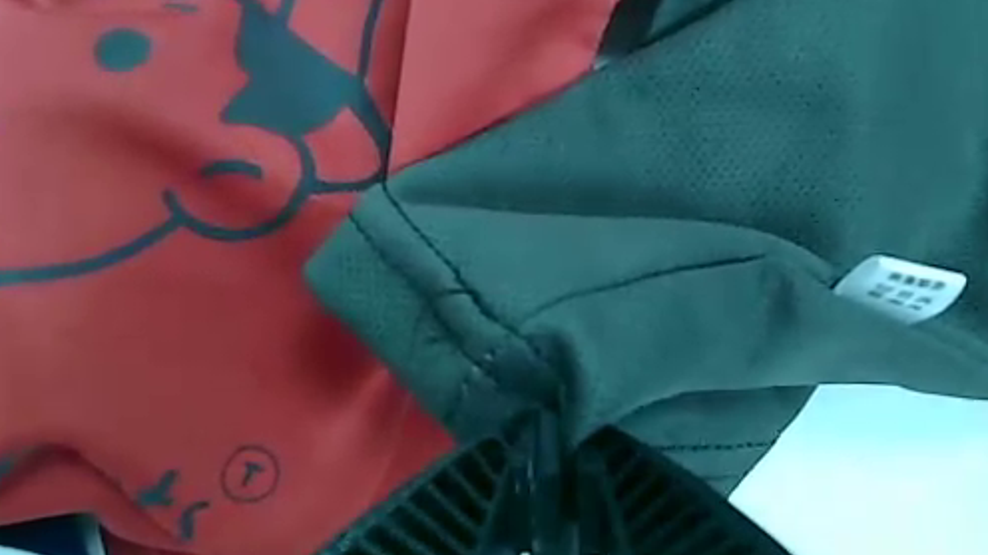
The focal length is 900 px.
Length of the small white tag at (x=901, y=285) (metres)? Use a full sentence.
Along its longest axis, the small white tag at (x=901, y=285) measures 0.022 m.

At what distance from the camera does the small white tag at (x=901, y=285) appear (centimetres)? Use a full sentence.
The distance from the camera to the small white tag at (x=901, y=285) is 16.0 cm.

